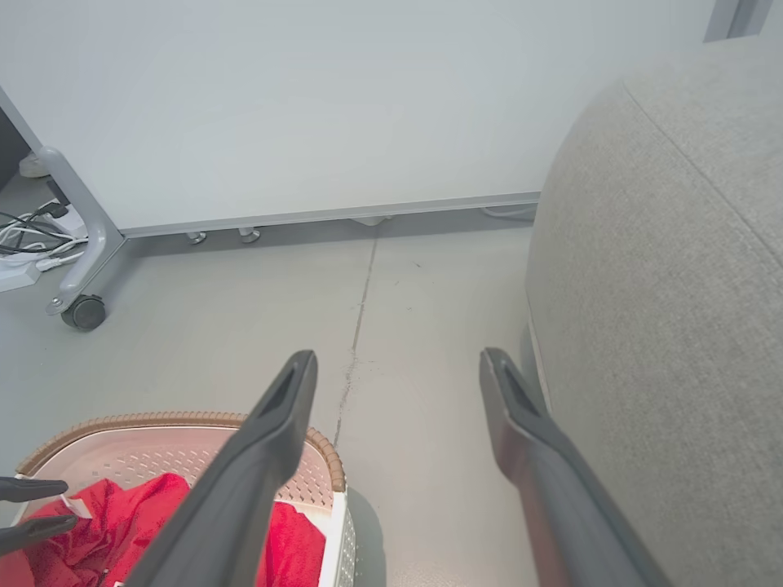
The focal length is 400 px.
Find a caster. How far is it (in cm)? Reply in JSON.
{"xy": [84, 312], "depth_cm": 67.1}
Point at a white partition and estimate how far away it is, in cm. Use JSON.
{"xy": [360, 107], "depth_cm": 56.4}
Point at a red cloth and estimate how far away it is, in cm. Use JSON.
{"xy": [139, 514], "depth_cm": 35.7}
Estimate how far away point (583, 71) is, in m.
0.52
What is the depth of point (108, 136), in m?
0.61
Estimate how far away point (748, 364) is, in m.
0.14
